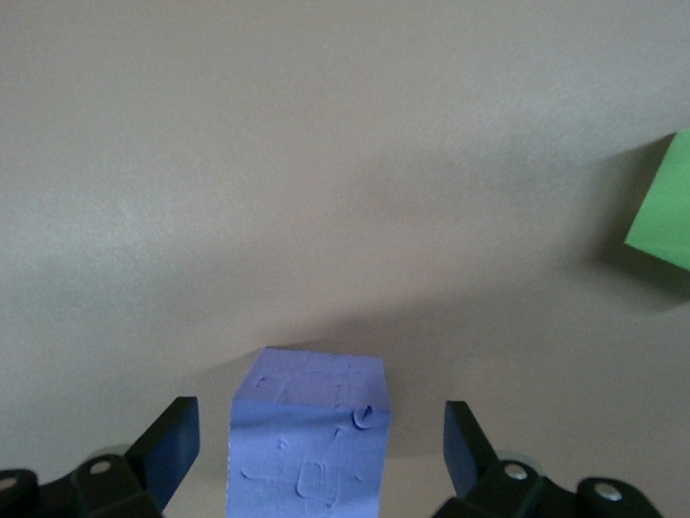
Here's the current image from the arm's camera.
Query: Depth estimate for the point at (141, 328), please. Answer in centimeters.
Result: about 21 centimeters
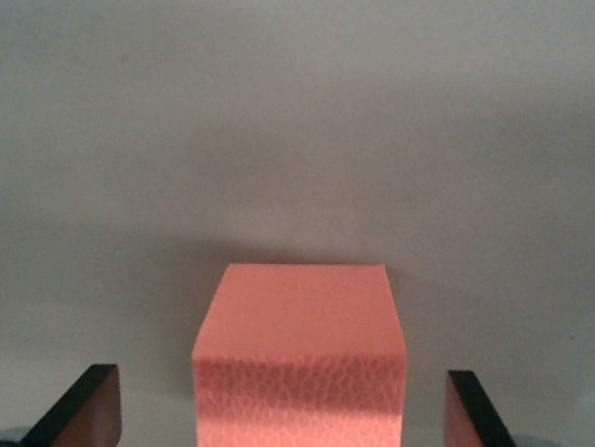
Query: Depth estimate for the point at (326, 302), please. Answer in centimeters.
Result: about 18 centimeters
